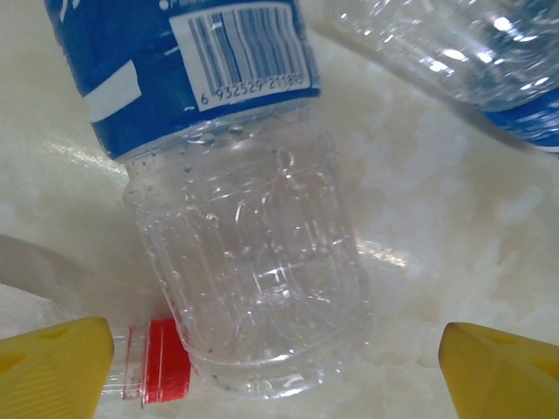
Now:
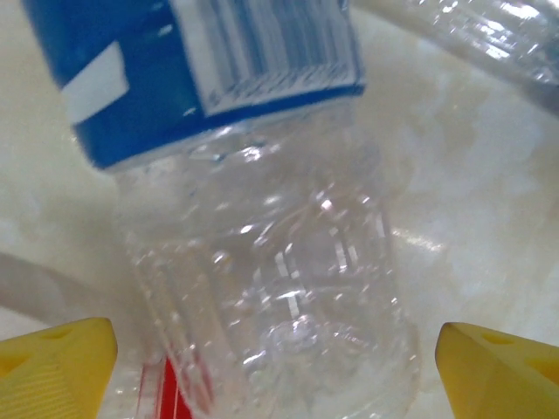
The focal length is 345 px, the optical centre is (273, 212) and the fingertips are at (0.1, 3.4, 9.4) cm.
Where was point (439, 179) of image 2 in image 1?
[387, 178]
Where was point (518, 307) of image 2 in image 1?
[453, 289]
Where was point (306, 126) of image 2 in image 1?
[273, 119]
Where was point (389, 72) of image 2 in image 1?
[346, 88]
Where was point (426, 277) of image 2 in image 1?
[378, 261]
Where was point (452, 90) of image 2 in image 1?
[397, 104]
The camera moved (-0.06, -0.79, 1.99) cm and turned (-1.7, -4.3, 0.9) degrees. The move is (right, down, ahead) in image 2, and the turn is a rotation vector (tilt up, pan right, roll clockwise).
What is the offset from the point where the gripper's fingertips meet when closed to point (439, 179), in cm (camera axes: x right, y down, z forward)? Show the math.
Same point in image 1: (387, 178)
Lens distortion: small
With the camera's turn undone = (387, 178) rotated by (1.7, 4.3, -0.9) degrees = (416, 164)
Parallax in x = 416 - 439 = -23 px
Pixels from centre = 416 - 273 = 143 px
Depth = (focal length * move right - pixels from centre * move ahead) / parallax = (345 * (-0.06) - 143 * 1.99) / (-23) = (-20.7 - 284.57) / (-23) = -305.27 / (-23) = 13.3 cm
Right of the camera = (x - centre x) * depth / focal length = (439 - 273) * 13.3 / 345 = 6.4 cm
Down from the camera = (y - centre y) * depth / focal length = (179 - 212) * 13.3 / 345 = -1.3 cm
Offset = (right, down, depth) - fingertips = (6.4, -1.3, 13.3) - (0.1, 3.4, 9.4) = (6.3, -4.7, 3.9) cm
Would the fingertips close on that exact spot? no
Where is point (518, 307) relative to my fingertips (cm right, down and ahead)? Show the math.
Same point in image 1: (453, 289)
Lens distortion: small
With the camera's turn undone = (453, 289) rotated by (1.7, 4.3, -0.9) degrees = (487, 278)
Parallax in x = 487 - 518 = -31 px
Pixels from centre = 487 - 273 = 214 px
Depth = (focal length * move right - pixels from centre * move ahead) / parallax = (345 * (-0.06) - 214 * 1.99) / (-31) = (-20.7 - 425.86) / (-31) = -446.56 / (-31) = 14.4 cm
Right of the camera ≈ 10.4 cm
Down from the camera ≈ 4.0 cm
Offset = (right, down, depth) - fingertips = (10.4, 4.0, 14.4) - (0.1, 3.4, 9.4) = (10.3, 0.6, 5.0) cm
Would the fingertips close on that exact spot? no
